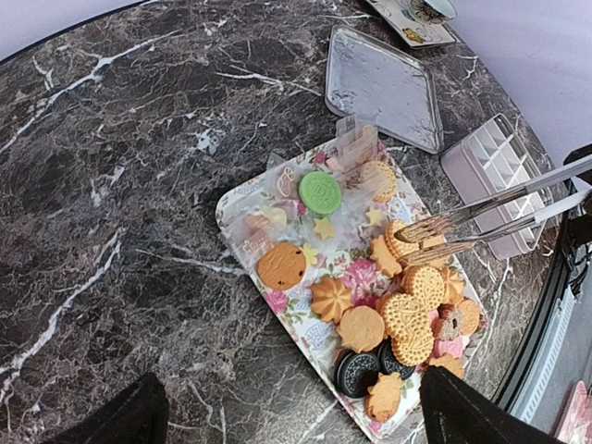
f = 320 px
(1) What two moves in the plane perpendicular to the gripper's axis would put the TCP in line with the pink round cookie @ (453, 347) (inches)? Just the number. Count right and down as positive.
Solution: 7.2, 6.5
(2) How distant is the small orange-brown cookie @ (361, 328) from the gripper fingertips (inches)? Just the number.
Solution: 7.2
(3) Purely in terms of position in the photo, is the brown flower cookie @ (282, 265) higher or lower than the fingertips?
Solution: higher
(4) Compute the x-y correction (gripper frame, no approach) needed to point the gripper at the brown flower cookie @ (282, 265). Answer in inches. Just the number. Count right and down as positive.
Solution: -0.3, 2.2
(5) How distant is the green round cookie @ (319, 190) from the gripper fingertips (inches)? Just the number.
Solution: 9.2
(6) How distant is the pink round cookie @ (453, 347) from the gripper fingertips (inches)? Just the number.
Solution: 11.7
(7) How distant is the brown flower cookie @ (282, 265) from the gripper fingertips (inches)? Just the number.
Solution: 7.0
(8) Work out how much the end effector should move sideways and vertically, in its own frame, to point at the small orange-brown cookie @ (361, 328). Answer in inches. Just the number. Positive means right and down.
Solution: 2.4, 4.1
